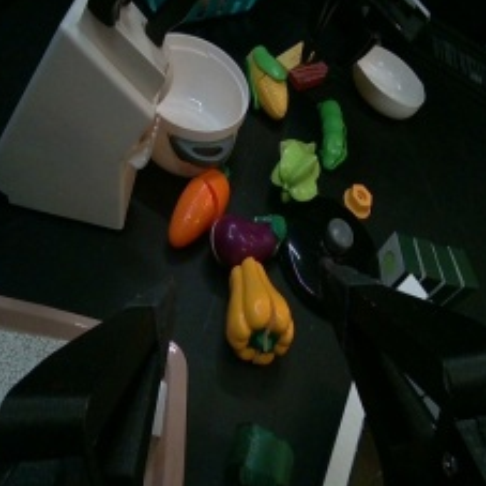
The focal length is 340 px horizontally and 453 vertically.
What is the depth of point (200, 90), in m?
0.379
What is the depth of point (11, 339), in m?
0.207
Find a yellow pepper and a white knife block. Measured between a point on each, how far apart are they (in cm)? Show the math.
Yellow pepper: at (260, 324), depth ≈ 23.9 cm
White knife block: at (67, 148), depth ≈ 23.4 cm
Offset in the image plane ≈ 16.4 cm
Depth offset = 23.9 − 23.4 = 0.5 cm
Total distance = √(offset in the image plane² + depth offset²) = √(16.4² + 0.5²) = 16.4 cm
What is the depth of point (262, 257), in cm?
29.2
